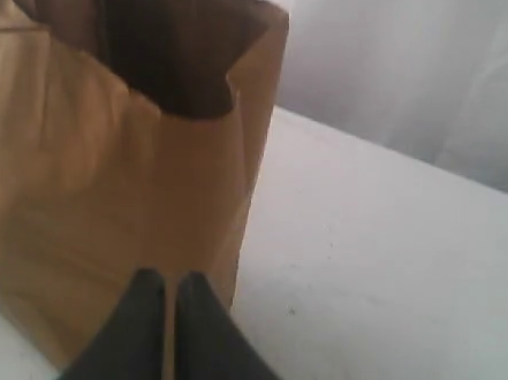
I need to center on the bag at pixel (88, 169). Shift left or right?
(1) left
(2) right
(1)
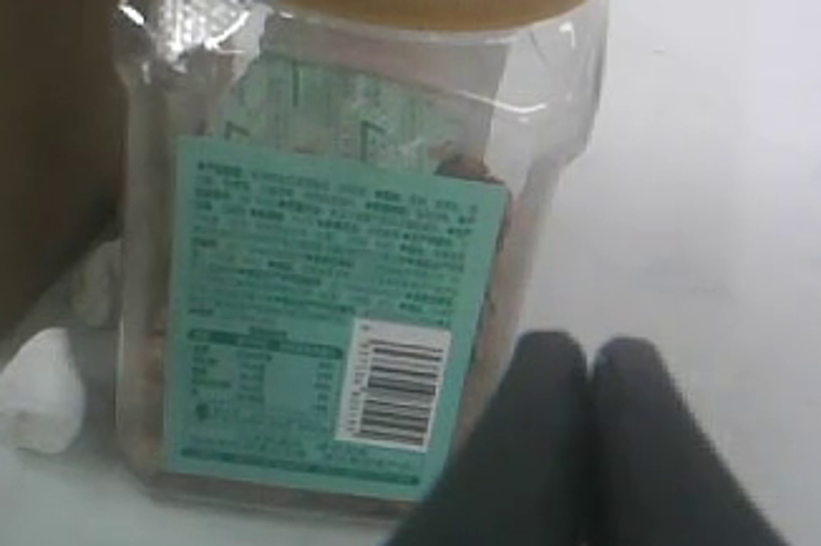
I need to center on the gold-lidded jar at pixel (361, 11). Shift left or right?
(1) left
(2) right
(1)
